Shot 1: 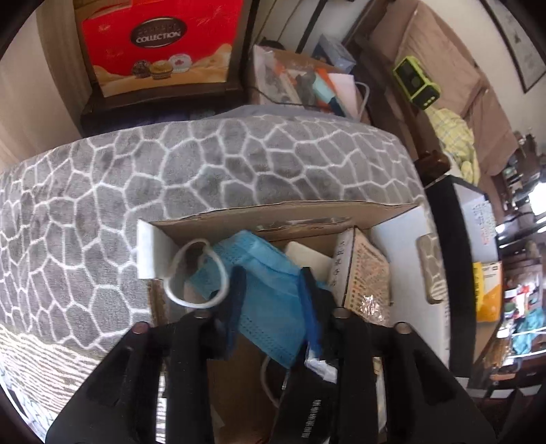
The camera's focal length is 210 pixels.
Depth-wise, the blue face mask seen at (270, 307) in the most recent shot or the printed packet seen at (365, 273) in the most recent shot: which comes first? The blue face mask, it seems.
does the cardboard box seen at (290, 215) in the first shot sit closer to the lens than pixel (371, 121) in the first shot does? Yep
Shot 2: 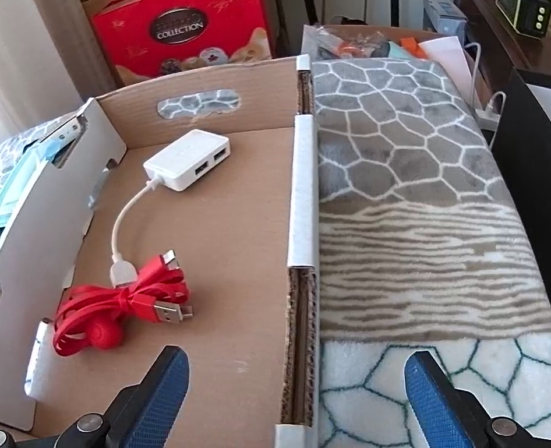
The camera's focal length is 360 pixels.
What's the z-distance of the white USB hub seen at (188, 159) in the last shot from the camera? I'd say 243 millimeters.
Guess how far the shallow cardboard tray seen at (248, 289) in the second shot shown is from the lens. It's roughly 192 millimeters from the lens.
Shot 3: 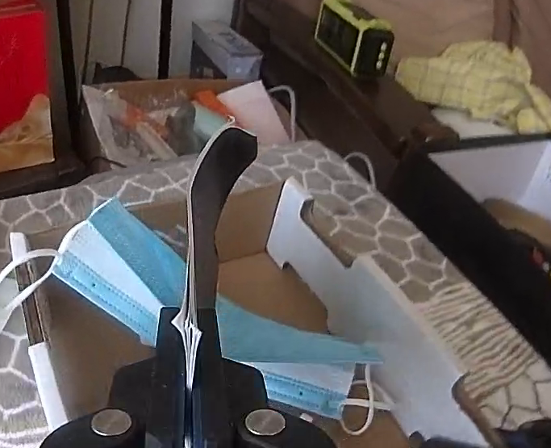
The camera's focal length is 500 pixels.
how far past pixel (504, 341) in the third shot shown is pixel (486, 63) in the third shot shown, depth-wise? Estimated 574 millimeters.
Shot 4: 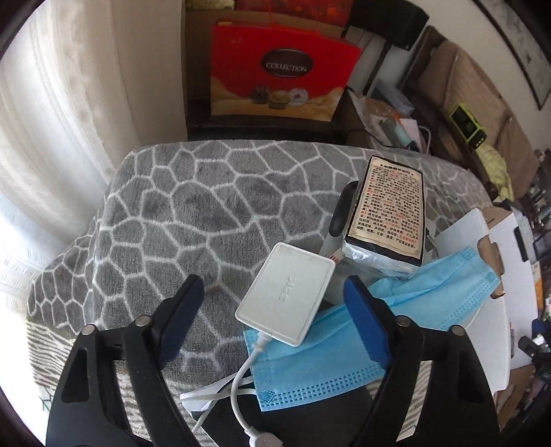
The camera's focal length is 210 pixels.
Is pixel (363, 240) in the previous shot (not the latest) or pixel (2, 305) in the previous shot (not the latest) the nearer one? Pixel (2, 305) in the previous shot (not the latest) is nearer.
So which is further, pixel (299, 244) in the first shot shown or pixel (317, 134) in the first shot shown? Looks like pixel (317, 134) in the first shot shown.
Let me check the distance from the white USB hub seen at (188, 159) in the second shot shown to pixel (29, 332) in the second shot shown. About 156 millimeters, straight-line.
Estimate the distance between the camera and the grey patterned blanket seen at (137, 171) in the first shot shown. Approximately 141 millimeters.
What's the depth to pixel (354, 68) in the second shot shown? It's 328 millimeters away.
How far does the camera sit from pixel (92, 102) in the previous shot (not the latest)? Maybe 711 millimeters.
